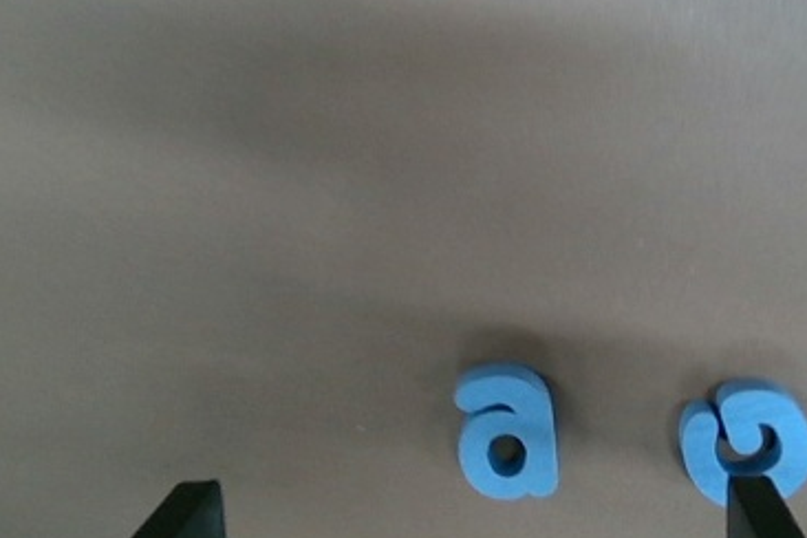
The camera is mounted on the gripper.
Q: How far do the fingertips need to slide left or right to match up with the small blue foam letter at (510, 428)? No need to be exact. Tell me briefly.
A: 6 mm right, more or less.
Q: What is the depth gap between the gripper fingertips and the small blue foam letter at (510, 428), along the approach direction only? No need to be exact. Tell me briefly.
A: The small blue foam letter at (510, 428): 41 mm.
